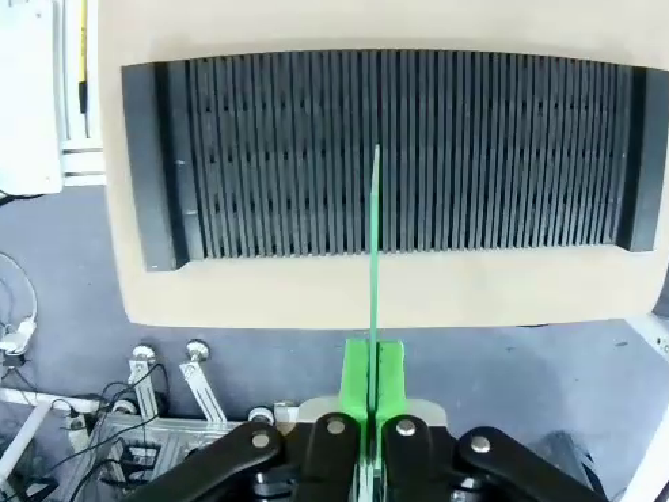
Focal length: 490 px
### how far away is the point at (189, 200) from the point at (398, 281)
Answer in centimetres. Just the number.
20.9

### The point at (398, 281) nearer to the lens than the point at (94, 167)?
Yes

### What depth does the camera see the point at (94, 4) at (centimetres)? Just the number.
48.1

